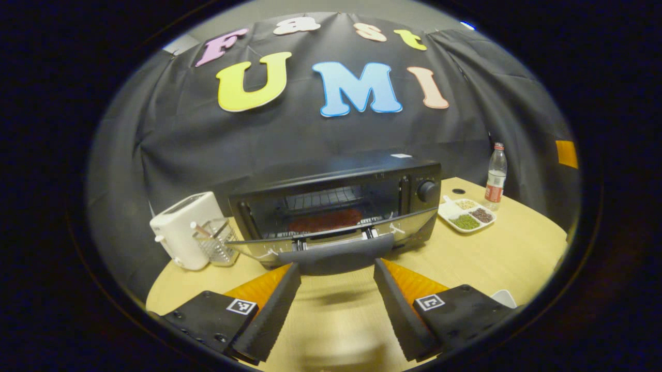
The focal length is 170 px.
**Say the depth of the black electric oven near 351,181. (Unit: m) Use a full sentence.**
The black electric oven near 351,181 lies at roughly 0.231 m from the camera.

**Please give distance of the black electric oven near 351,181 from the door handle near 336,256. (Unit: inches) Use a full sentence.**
The estimated distance from the door handle near 336,256 to the black electric oven near 351,181 is 4.8 in.

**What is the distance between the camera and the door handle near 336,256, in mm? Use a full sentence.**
The z-distance from the camera to the door handle near 336,256 is 150 mm.

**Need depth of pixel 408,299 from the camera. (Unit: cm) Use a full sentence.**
Seen from the camera, pixel 408,299 lies at a depth of 7.0 cm.

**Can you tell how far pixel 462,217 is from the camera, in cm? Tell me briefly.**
The distance between the lens and pixel 462,217 is 34.3 cm.

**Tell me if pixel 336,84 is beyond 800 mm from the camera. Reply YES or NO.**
NO

